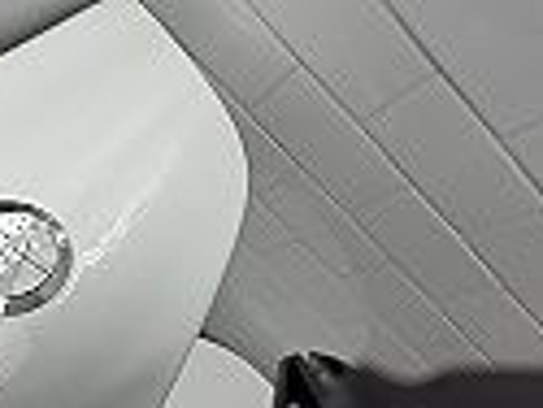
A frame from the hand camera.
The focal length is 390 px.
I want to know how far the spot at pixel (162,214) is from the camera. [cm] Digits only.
23.7
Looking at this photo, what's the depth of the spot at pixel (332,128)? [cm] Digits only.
36.3
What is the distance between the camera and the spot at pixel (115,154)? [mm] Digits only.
232
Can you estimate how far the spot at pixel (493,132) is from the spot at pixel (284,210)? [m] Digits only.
0.210
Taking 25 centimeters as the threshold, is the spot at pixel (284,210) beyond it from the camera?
yes
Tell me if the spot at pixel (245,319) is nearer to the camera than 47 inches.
yes
